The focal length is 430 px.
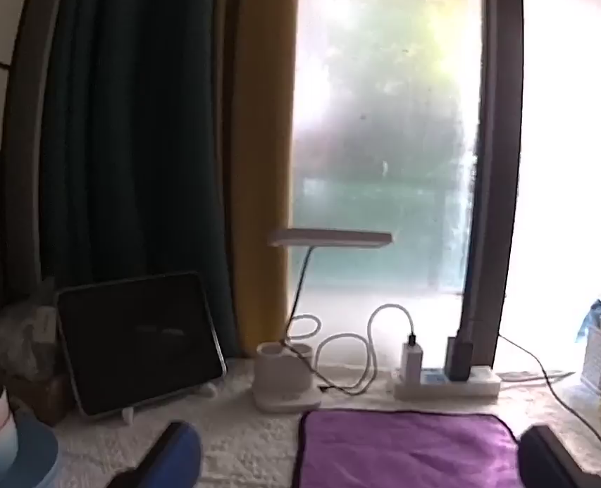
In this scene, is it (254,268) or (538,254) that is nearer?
(254,268)

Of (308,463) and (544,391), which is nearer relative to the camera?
(308,463)

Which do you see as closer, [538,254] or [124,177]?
[124,177]

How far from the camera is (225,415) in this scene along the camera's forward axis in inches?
22.34

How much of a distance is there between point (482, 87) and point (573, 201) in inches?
12.18

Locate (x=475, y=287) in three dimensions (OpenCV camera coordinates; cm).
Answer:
(34.5, 8.1, 80.6)

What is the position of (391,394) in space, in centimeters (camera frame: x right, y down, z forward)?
(14.4, 24.0, 64.9)

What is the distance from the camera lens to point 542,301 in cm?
82.0

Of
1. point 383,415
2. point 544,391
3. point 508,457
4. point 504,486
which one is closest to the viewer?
point 504,486

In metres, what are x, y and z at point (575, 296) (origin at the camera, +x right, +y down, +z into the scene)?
(0.607, 0.099, 0.816)

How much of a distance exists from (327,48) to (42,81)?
520 millimetres

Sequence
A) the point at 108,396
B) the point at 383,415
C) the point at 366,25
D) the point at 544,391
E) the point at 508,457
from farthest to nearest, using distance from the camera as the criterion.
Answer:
1. the point at 366,25
2. the point at 544,391
3. the point at 383,415
4. the point at 108,396
5. the point at 508,457

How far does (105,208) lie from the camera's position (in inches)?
26.78

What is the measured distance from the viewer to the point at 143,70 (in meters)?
0.635

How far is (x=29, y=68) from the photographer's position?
20.69 inches

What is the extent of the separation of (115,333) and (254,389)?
228 millimetres

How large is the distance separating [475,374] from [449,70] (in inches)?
23.35

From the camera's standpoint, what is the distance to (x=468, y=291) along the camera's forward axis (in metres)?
0.828

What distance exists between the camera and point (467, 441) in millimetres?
495

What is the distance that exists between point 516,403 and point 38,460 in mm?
690

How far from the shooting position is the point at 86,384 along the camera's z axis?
50.9cm

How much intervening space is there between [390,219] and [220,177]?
352 mm

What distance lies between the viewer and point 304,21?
30.88 inches
